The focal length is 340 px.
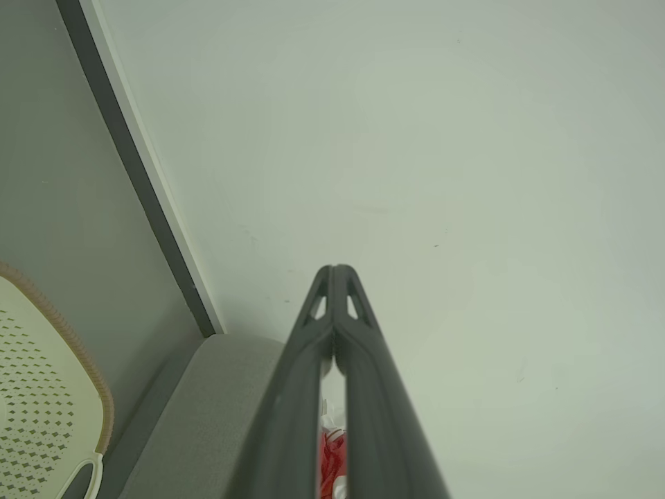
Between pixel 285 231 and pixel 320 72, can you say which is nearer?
pixel 320 72

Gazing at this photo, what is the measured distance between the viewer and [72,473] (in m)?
0.367

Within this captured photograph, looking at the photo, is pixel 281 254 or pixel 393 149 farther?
pixel 281 254

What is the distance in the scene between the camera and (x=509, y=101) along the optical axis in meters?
0.453

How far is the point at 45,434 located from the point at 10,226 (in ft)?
0.930

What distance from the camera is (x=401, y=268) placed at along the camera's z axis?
631 mm

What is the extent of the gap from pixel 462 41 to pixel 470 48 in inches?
0.56

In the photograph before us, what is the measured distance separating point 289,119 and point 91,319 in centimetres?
48.3

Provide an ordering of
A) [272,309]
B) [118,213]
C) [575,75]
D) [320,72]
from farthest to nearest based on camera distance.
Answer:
1. [272,309]
2. [118,213]
3. [320,72]
4. [575,75]

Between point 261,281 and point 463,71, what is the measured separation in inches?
20.85

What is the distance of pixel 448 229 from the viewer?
22.19 inches

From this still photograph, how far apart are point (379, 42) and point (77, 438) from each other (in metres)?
0.649

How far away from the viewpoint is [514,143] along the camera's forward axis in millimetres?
473

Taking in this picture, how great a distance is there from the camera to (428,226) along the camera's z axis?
57.5 centimetres

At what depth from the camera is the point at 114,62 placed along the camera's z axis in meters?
0.521

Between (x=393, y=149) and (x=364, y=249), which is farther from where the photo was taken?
(x=364, y=249)

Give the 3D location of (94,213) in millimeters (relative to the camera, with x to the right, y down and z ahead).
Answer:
(-413, -63, 574)

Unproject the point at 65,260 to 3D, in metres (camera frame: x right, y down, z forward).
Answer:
(-0.428, 0.018, 0.523)

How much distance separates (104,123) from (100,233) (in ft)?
0.662

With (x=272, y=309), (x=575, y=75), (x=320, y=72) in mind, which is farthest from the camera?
(x=272, y=309)

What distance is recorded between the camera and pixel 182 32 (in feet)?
1.635

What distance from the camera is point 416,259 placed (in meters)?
0.615

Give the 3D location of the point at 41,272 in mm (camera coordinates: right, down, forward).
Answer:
(-439, 35, 487)
